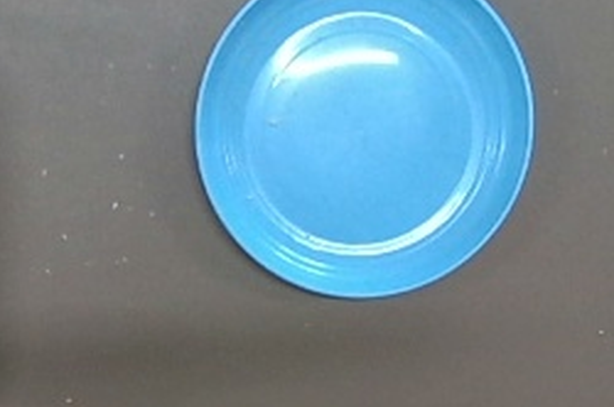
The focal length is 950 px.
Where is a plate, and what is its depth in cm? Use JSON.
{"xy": [364, 96], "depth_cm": 56.7}
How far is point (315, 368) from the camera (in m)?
0.61
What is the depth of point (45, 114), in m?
0.57
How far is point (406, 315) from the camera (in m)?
0.61
